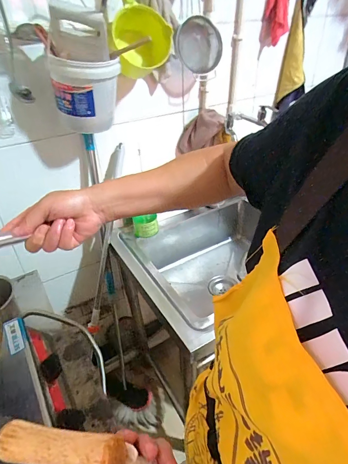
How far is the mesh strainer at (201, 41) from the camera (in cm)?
94.7
